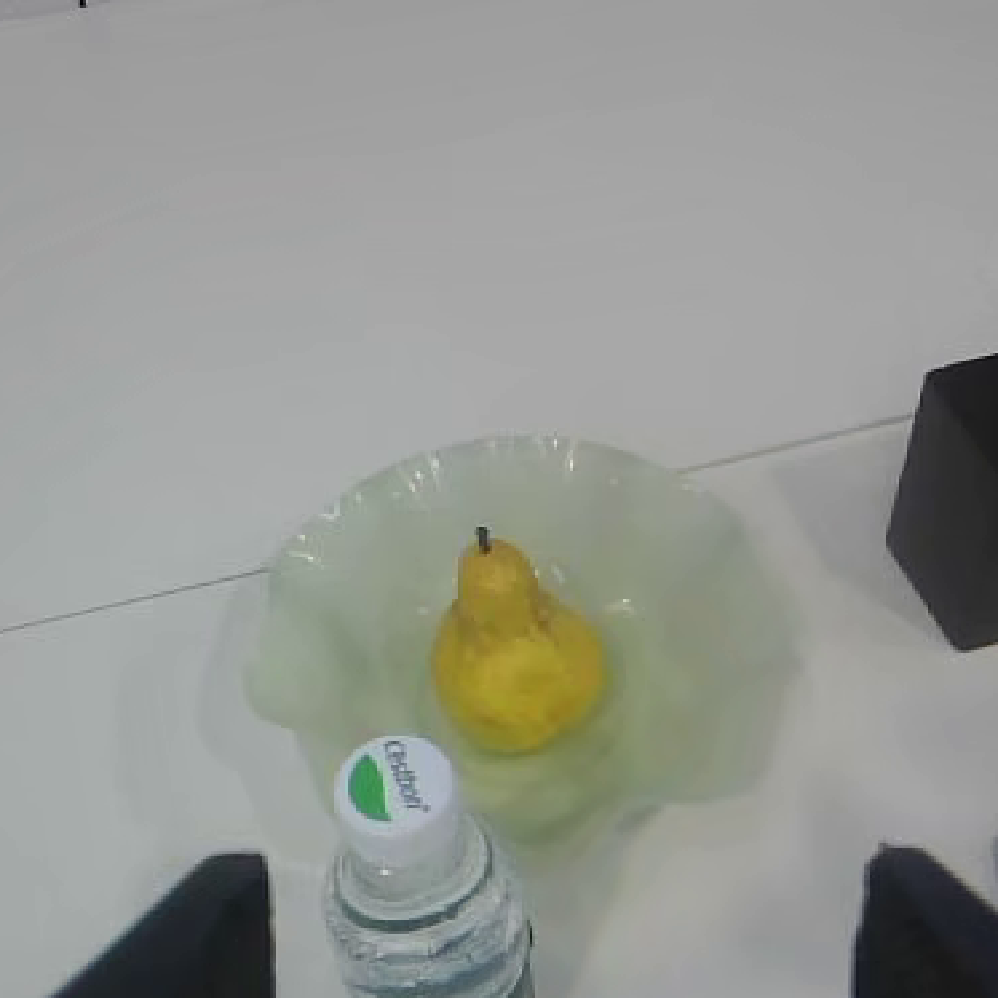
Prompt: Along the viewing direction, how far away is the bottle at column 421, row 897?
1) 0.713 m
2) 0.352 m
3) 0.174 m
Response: 2

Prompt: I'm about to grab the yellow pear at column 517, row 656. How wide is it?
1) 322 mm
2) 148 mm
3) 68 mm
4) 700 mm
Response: 3

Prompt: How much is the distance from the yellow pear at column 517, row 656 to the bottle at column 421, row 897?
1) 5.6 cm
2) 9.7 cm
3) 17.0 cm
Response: 3

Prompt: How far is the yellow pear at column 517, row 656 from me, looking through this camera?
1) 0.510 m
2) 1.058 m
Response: 1

